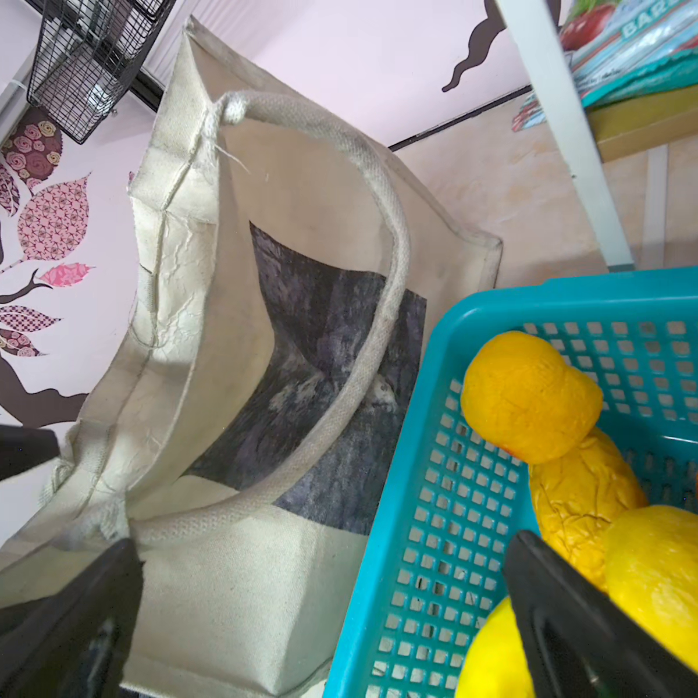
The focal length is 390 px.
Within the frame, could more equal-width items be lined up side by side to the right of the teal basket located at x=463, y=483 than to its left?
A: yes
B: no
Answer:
B
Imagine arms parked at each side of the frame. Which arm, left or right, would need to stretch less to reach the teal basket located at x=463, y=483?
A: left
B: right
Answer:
B
